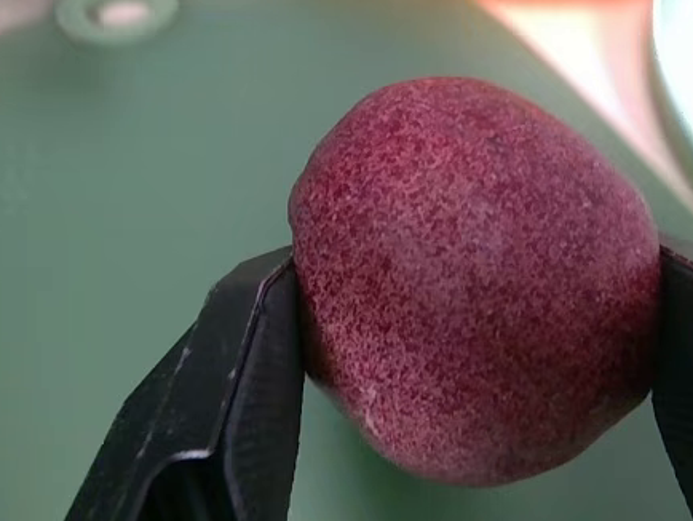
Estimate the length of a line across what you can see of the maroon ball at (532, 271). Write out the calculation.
Physical size ≈ 4.7 cm
Endpoints: (306, 301), (657, 256)
Apparent size = √((657 − 306)² + (301 − 256)²) = 354 px
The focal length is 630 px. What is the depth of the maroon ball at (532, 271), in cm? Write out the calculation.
Depth = focal length × physical size ÷ apparent size = 630 × 4.7 ÷ 354 = 8.4 cm
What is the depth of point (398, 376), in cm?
7.8
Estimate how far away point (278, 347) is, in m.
0.078
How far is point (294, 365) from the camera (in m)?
0.084
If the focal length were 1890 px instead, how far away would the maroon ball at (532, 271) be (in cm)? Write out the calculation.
Depth = focal length × physical size ÷ apparent size = 1890 × 4.7 ÷ 354 = 25.1 cm
